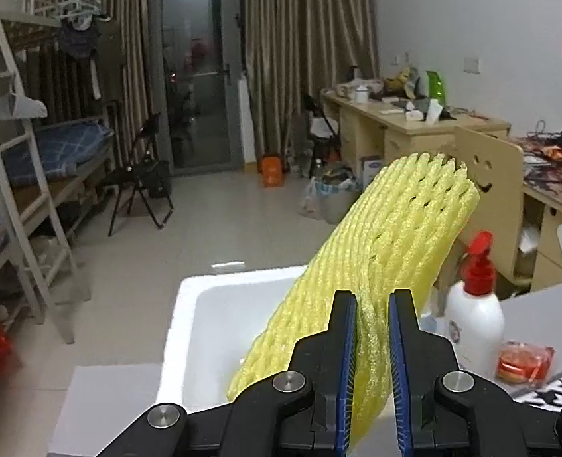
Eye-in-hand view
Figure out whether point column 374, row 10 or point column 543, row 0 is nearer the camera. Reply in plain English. The closer one is point column 543, row 0.
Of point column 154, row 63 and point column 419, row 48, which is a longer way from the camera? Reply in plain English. Point column 154, row 63 is the more distant one.
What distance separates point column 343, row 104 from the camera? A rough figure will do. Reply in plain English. Estimated at 2.8 metres.
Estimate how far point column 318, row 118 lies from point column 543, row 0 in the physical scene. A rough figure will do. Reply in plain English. I'd say 2.0 metres.
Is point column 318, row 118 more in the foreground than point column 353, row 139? No
